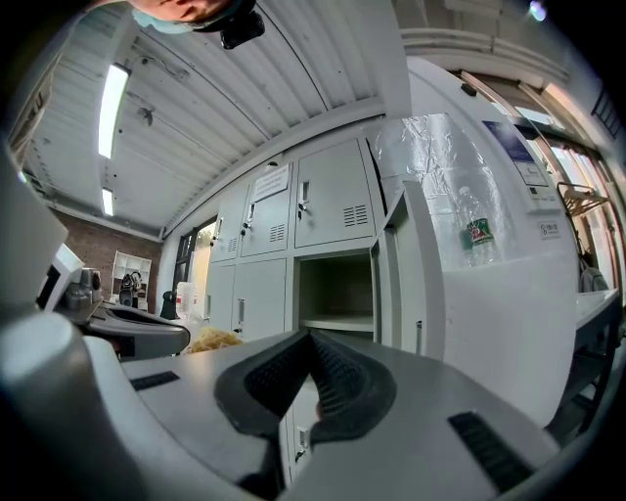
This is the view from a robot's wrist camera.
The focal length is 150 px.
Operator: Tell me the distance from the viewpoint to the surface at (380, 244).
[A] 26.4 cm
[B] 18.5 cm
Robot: A
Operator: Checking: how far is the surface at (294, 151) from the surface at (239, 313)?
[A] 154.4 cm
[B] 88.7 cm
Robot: A
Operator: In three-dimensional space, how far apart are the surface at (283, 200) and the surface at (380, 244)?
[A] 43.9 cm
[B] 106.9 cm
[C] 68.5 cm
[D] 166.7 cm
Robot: A
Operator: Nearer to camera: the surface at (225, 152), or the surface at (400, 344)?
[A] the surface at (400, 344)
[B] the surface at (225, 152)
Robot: A
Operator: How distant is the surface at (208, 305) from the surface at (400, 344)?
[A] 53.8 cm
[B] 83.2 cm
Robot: B
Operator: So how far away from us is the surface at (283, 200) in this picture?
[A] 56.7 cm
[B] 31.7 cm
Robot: A
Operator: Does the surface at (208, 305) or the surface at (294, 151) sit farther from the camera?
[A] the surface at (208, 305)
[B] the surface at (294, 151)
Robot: B
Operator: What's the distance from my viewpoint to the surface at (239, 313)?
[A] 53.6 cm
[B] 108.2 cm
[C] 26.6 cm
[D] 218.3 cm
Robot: A
